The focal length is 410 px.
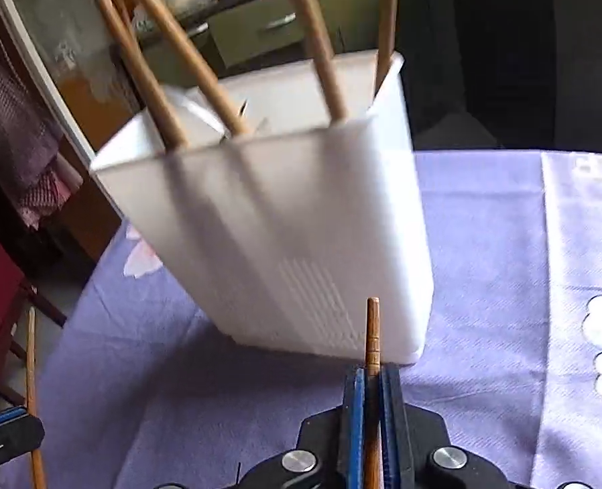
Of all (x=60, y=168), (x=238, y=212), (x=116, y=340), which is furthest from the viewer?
(x=60, y=168)

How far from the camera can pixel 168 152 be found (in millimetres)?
147

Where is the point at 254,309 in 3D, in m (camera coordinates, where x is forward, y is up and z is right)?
(0.223, -0.035, -0.026)

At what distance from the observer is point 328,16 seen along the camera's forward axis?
1.432 meters

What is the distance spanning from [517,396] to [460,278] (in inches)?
3.56

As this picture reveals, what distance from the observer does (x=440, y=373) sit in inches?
8.38

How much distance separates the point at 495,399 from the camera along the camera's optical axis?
7.47 inches

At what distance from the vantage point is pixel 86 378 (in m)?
0.313

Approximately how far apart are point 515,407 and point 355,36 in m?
1.687

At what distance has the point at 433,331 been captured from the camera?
234 mm

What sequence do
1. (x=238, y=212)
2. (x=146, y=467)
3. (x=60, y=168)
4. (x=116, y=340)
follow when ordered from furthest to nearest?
(x=60, y=168) → (x=116, y=340) → (x=146, y=467) → (x=238, y=212)

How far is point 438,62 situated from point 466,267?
1704 millimetres

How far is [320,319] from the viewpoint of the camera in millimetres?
206

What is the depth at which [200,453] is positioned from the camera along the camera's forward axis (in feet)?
0.750

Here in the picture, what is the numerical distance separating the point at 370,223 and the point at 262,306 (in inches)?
3.74

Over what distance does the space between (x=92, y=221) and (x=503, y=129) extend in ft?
4.966

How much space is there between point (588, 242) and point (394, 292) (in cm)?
17.1

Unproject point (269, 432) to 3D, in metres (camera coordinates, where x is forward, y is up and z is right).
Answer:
(0.225, -0.109, -0.021)

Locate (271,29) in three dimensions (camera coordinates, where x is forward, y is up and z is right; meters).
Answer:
(1.432, 0.820, -0.139)

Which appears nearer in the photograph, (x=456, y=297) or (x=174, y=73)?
(x=456, y=297)

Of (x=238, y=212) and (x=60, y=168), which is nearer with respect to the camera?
(x=238, y=212)

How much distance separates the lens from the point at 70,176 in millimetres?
1224

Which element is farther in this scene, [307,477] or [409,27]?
[409,27]
